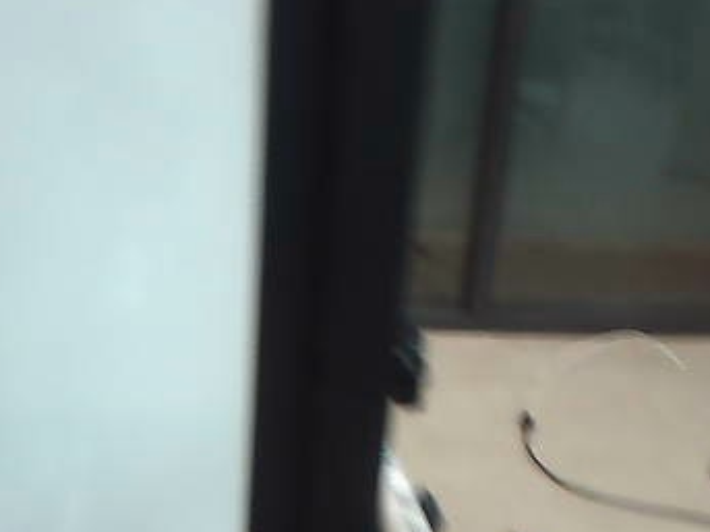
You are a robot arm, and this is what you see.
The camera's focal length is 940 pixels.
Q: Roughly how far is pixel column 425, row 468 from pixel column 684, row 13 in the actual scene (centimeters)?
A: 124.8 cm.
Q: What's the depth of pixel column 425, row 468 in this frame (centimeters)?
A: 186.0 cm.
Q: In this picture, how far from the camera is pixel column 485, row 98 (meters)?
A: 2.226 m.
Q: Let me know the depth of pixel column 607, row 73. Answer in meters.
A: 2.263 m.
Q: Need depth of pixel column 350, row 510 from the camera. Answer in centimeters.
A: 25.3 cm.
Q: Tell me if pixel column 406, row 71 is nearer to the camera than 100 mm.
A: Nope.
